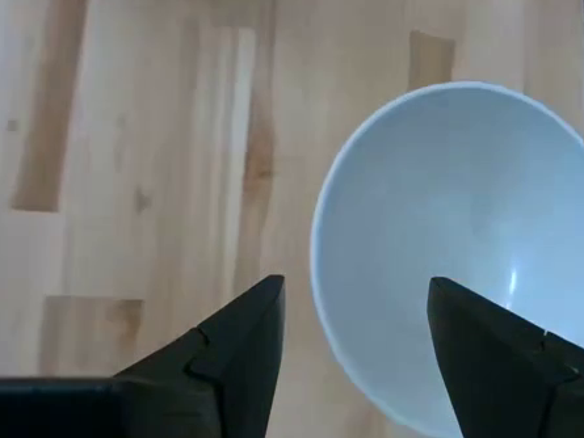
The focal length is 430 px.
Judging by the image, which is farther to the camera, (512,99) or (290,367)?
(290,367)

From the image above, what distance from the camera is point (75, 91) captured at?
0.223 m

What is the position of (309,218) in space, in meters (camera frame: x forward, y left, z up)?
(0.236, -0.010, 0.000)

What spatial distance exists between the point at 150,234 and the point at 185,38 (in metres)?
0.108

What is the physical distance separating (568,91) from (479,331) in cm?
27.9

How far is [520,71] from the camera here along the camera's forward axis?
0.274 metres

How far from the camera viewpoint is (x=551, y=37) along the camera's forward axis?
0.926ft

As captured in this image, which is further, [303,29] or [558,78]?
[558,78]

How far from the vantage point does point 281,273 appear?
0.229 m

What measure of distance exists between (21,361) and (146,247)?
0.074 metres

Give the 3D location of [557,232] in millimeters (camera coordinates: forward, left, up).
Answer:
(205, -135, -7)

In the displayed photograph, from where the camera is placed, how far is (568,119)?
276 millimetres

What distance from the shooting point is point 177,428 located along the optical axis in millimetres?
45

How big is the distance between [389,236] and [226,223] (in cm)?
8.6

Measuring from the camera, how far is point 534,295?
8.67 inches

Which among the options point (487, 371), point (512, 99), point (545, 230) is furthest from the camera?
point (545, 230)

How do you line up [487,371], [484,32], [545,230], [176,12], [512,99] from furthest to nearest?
1. [484,32]
2. [176,12]
3. [545,230]
4. [512,99]
5. [487,371]

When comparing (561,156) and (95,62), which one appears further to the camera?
(95,62)

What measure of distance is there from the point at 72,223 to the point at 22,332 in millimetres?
54

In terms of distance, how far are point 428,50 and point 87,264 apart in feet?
0.757

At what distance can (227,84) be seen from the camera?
0.777 ft

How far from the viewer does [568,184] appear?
0.622 ft

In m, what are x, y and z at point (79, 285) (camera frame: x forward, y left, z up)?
(0.212, 0.102, -0.032)
